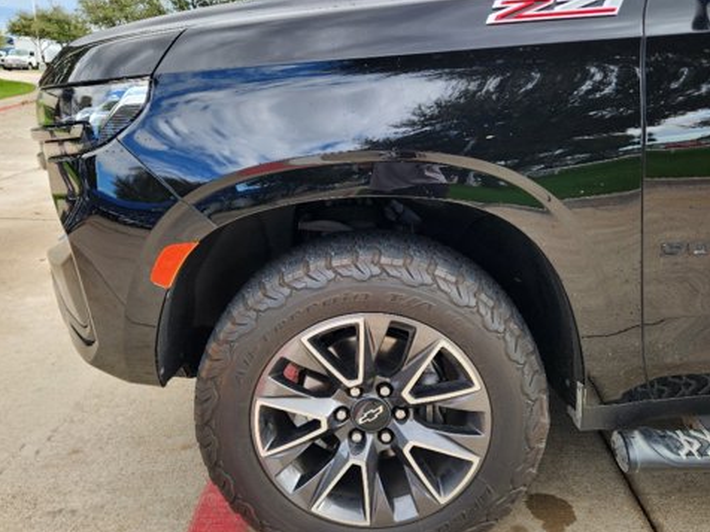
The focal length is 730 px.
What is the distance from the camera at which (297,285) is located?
1952 millimetres

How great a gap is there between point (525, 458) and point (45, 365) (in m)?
2.58

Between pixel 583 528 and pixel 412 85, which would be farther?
pixel 583 528

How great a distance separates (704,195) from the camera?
1829 mm

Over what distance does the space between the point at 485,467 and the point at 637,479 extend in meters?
0.88

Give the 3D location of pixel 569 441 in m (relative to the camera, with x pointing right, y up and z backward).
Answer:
(0.84, -0.69, -2.85)

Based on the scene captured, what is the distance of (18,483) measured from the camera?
2.64 metres

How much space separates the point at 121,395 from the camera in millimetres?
3316

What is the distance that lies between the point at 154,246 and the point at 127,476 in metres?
1.14

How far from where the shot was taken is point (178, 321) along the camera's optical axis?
2206 millimetres

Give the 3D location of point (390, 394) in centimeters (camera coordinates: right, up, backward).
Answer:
(10, -36, -204)

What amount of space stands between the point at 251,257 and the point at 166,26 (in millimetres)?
739

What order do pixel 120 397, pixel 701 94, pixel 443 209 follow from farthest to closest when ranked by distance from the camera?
pixel 120 397
pixel 443 209
pixel 701 94

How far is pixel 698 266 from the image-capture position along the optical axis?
189 cm

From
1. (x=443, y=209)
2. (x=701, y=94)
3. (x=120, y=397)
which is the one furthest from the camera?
(x=120, y=397)

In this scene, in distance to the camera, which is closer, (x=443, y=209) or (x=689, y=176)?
(x=689, y=176)

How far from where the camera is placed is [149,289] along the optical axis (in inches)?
79.3

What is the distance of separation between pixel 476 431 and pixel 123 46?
1.46 m

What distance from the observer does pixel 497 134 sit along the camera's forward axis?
72.3 inches

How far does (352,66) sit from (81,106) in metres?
0.79

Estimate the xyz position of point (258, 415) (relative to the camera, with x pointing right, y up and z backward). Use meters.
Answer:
(-0.27, -0.42, -2.03)

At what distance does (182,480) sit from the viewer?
104 inches
